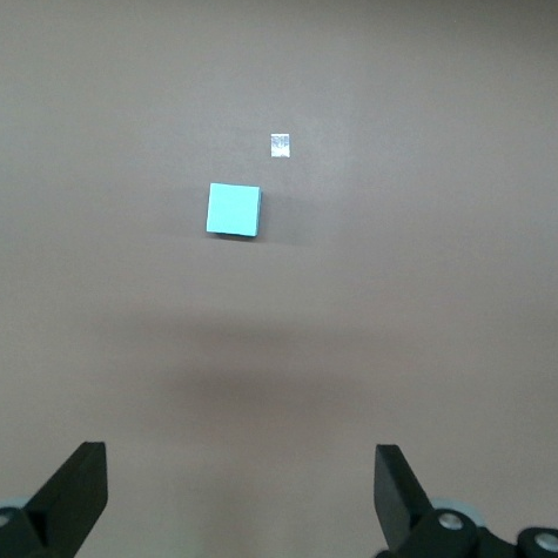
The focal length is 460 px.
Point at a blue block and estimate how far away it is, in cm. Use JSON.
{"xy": [233, 204], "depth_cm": 56.0}
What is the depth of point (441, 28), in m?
0.576
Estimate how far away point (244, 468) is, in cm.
66.2
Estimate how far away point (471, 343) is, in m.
0.632
